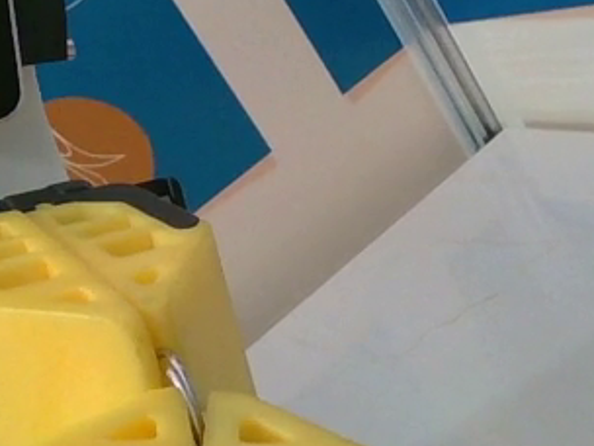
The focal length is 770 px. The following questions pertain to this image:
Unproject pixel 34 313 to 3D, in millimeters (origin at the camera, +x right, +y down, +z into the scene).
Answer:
(-35, 12, 101)

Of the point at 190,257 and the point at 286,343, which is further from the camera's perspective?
the point at 286,343

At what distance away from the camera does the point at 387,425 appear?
1.990 ft

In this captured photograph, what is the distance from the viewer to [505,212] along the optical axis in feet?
2.521

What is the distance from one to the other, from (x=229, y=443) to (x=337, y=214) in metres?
0.835

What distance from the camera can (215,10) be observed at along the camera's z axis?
2.656ft

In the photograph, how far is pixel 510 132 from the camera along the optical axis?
2.944 feet

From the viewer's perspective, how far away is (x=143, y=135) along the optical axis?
0.795 meters

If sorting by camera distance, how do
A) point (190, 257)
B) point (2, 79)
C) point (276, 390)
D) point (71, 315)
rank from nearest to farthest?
point (71, 315)
point (190, 257)
point (2, 79)
point (276, 390)

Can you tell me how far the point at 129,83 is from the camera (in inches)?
30.72

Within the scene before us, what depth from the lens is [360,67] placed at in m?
0.897

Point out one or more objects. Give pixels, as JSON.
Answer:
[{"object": "keyring", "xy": [184, 386]}]

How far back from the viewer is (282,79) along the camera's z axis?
0.856m

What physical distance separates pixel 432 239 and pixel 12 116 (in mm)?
655

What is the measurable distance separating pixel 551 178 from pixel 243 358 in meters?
0.704

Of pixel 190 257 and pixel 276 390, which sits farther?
pixel 276 390

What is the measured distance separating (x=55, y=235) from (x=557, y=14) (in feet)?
2.345

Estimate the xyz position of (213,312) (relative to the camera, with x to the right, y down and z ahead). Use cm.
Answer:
(-1.3, 1.3, 11.6)
